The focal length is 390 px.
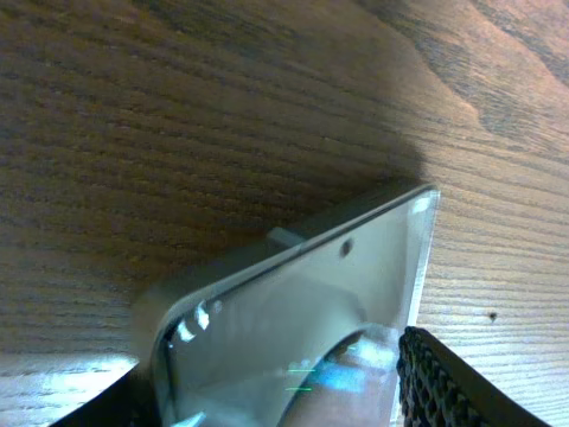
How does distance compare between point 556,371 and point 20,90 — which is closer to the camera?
point 20,90

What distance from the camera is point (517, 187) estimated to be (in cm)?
11.8

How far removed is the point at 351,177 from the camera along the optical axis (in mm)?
94

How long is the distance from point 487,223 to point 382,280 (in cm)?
5.1

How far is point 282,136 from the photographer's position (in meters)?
0.08

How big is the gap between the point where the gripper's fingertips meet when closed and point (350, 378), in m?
0.02

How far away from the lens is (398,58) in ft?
0.28

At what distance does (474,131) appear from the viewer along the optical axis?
0.338ft

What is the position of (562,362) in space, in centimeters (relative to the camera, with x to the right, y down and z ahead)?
(13.4, 7.2, 17.8)

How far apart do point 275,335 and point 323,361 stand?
17mm

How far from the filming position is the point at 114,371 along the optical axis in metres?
0.09

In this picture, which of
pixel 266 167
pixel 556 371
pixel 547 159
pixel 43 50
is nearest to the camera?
pixel 43 50

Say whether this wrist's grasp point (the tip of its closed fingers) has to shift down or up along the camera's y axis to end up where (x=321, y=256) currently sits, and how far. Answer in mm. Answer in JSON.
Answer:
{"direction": "up", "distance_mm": 25}

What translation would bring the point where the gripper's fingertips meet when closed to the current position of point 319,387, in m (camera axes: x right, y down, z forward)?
(0.005, 0.009, 0.000)

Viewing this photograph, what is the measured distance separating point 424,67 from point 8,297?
0.10 meters

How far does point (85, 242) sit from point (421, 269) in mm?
83

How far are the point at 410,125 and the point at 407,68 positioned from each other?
1.4cm

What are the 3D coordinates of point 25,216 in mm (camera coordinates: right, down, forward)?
(-48, 1, 73)

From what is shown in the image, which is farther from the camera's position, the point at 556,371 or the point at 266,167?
the point at 556,371

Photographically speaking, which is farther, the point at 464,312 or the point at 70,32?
the point at 464,312

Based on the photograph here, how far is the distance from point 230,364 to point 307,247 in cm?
2.9

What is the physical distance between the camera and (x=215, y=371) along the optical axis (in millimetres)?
79

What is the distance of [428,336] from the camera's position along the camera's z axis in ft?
0.28

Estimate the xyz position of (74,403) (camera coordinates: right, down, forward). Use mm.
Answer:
(-49, 44, 91)

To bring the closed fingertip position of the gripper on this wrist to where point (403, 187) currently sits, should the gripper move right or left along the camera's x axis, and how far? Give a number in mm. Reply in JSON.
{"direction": "right", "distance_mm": 26}

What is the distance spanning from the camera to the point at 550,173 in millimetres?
121

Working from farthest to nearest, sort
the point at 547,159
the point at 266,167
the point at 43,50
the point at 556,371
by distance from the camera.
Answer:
the point at 556,371 > the point at 547,159 > the point at 266,167 > the point at 43,50
